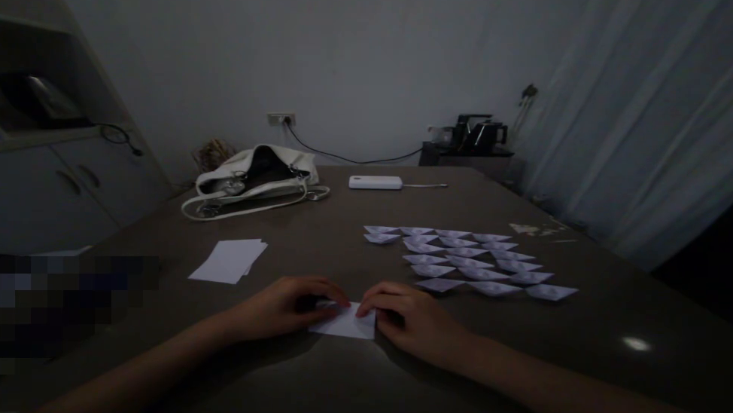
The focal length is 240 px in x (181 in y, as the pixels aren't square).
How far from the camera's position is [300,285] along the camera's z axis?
10.06 inches

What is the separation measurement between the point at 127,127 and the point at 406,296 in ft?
4.689

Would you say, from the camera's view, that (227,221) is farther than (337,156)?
No

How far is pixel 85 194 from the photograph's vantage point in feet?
2.797

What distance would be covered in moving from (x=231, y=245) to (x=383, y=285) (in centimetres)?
28.1

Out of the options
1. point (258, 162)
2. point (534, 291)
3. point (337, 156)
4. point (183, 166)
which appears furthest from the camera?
point (337, 156)

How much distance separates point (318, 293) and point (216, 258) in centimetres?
21.0

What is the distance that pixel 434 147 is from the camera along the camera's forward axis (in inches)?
51.19

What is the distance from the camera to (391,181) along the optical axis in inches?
26.64

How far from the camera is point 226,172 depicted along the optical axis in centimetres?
53.1

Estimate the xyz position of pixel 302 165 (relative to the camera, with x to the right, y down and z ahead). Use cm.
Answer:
(-16.5, -13.9, 60.9)

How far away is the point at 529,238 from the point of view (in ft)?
1.557

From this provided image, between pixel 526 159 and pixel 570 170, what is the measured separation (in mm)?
281

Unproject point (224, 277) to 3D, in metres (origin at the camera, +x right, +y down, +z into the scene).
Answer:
(-0.205, 0.136, 0.326)

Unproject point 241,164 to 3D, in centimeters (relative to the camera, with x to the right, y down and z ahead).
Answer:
(-29.9, -13.3, 55.7)

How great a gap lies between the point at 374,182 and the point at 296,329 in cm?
51.4

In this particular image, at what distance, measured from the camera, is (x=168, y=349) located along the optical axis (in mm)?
190

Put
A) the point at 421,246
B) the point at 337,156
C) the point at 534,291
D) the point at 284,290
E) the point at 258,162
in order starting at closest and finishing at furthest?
the point at 284,290 < the point at 534,291 < the point at 421,246 < the point at 258,162 < the point at 337,156

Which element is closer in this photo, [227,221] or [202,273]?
[202,273]

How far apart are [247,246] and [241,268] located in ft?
0.196

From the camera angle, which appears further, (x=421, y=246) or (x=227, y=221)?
(x=227, y=221)

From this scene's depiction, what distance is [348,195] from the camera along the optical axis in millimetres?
666

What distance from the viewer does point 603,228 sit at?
3.325ft
